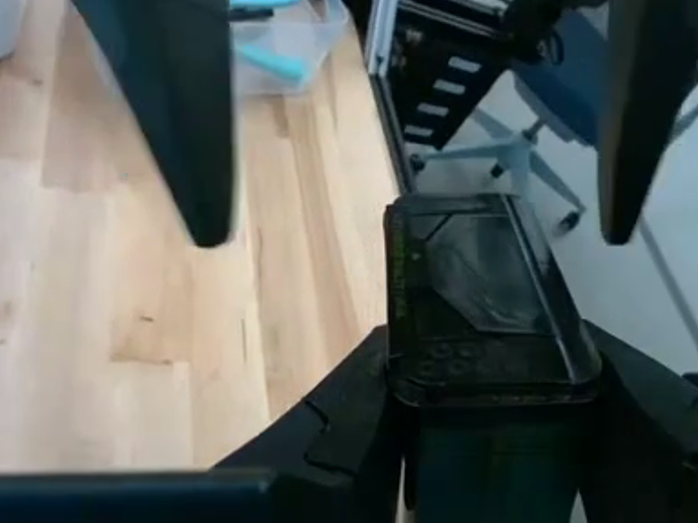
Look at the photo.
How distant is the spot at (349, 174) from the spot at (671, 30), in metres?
0.436
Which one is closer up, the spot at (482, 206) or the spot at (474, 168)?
spot at (482, 206)
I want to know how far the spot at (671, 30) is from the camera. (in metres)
0.091
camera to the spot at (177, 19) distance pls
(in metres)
0.120
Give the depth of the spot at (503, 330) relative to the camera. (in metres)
0.084
